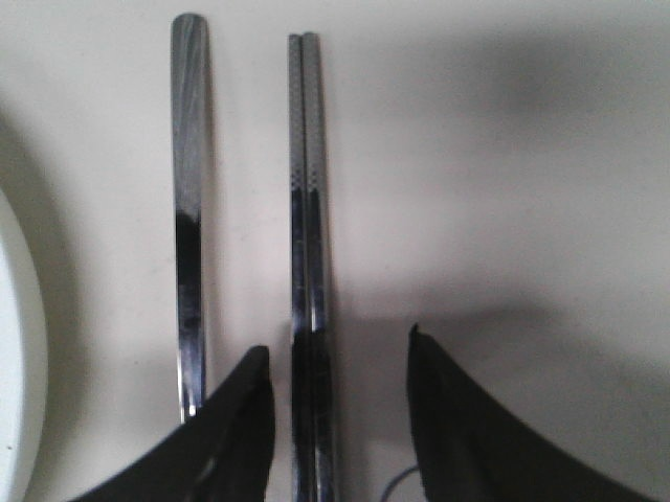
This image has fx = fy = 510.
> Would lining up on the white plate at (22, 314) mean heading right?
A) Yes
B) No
B
